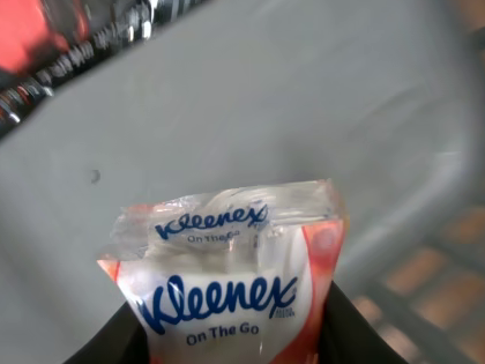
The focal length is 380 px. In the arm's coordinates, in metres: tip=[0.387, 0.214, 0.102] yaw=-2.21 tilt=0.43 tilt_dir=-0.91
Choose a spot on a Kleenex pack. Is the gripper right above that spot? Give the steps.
Kleenex pack: at (222, 294)
Going straight down, the gripper lands at: (235, 289)
Gap right in the picture ≈ -0.006 m
Gap up in the picture ≈ 0.011 m
Picture right, in the arm's axes = (cos(yaw), sin(yaw)) = (cos(-2.21), sin(-2.21)) = (-0.597, -0.803)
Picture up, in the arm's axes = (-sin(yaw), cos(yaw)) = (0.803, -0.597)
Move = gap right × picture right + gap up × picture up = -0.006 × (-0.597, -0.803) + 0.011 × (0.803, -0.597) = (0.012, -0.002) m
Target = tip + move = (0.387, 0.214) + (0.012, -0.002) = (0.399, 0.212) m
Distance to move = √(0.012² + (-0.002)²) = 0.012 m
Lined up (within 0.02 m)? 0.012 < 0.02, so yes
